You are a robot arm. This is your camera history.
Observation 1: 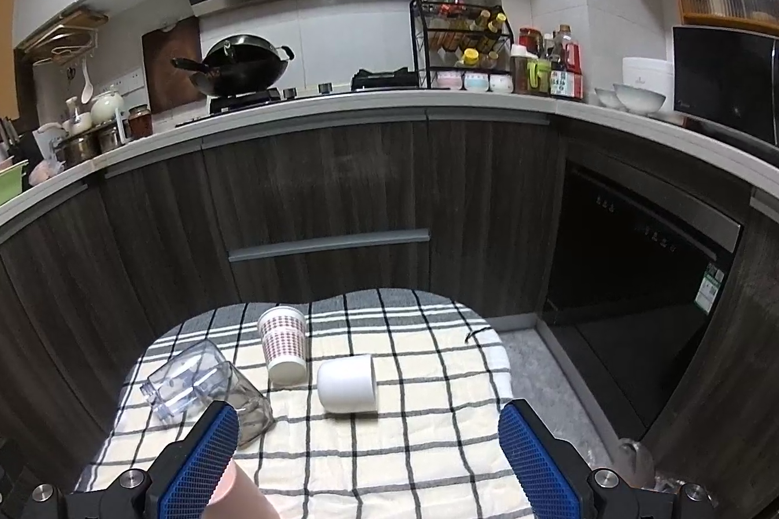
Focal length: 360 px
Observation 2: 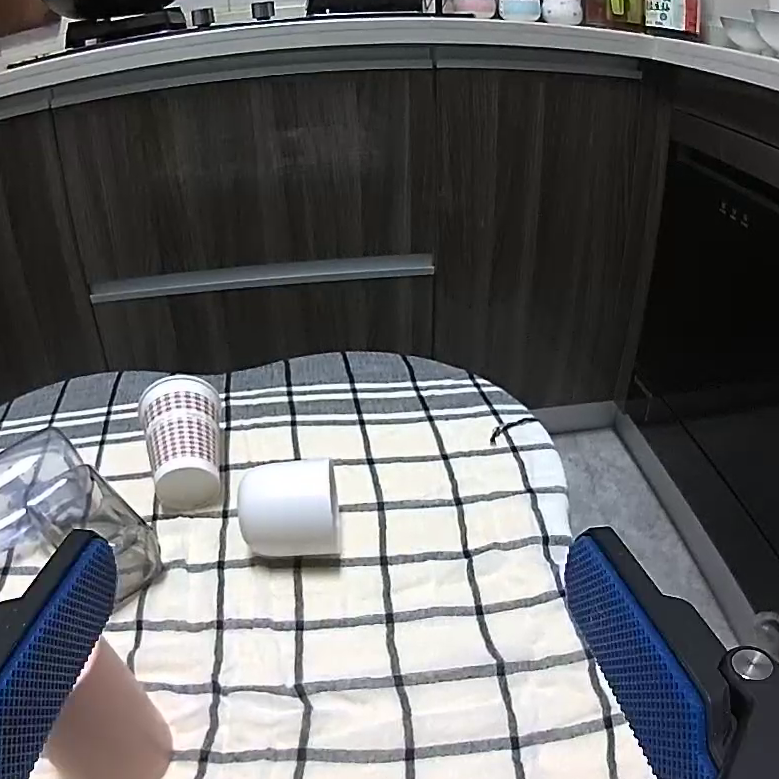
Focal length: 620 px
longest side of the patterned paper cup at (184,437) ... 0.116 metres.
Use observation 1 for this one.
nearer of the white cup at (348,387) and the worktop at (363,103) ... The white cup.
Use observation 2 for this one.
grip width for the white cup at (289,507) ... 0.069 metres.
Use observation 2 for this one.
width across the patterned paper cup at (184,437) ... 0.060 metres.
